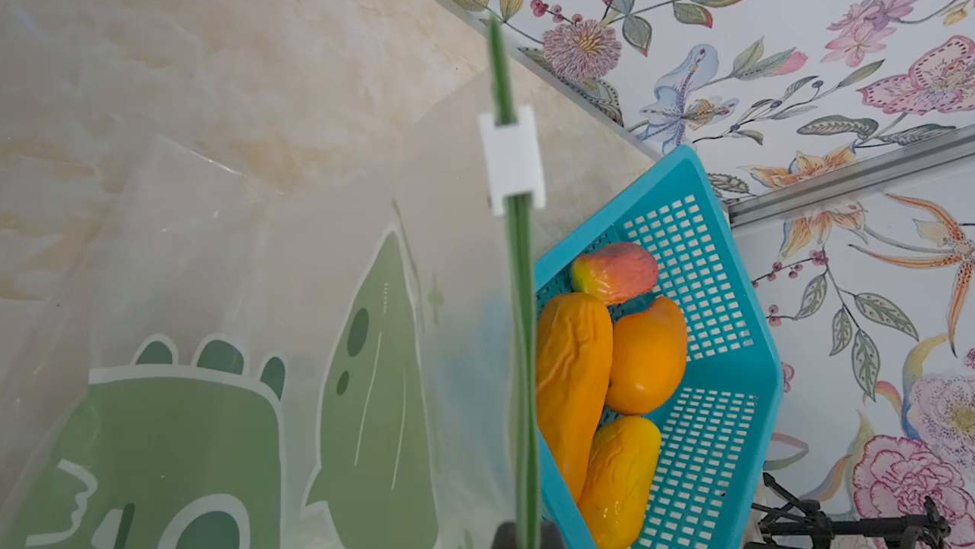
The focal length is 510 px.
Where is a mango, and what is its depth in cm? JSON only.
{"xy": [649, 337], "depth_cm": 45.4}
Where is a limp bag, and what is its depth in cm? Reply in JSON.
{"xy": [204, 543], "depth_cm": 23.9}
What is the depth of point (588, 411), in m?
0.35
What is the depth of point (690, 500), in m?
0.44
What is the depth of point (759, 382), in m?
0.54
